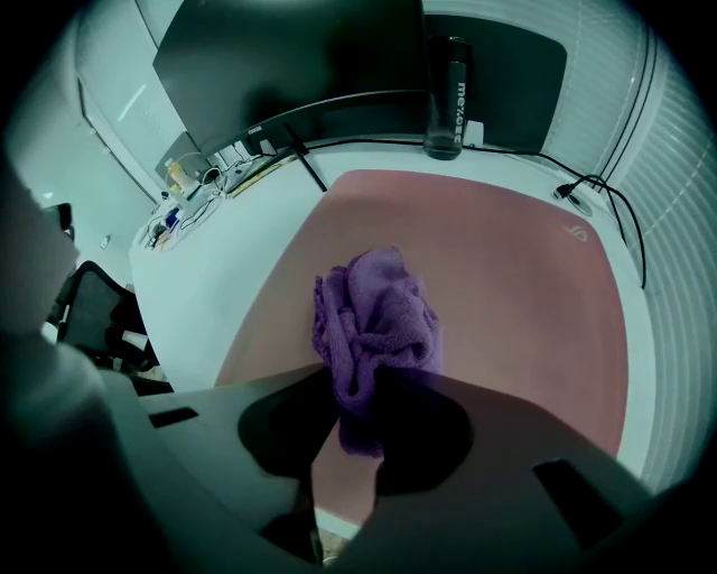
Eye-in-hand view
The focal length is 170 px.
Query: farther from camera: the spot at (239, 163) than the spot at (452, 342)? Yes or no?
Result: Yes
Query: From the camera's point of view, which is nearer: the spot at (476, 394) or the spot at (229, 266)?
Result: The spot at (476, 394)
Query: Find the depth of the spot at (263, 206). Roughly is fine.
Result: 27 cm
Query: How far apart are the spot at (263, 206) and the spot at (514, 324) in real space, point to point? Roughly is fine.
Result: 39 cm
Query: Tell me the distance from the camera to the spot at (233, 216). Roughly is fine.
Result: 29 cm
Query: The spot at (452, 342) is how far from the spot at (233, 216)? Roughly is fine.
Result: 41 cm
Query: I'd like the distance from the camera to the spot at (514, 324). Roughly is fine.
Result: 11 cm
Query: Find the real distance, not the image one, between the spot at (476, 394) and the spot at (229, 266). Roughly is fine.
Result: 30 cm
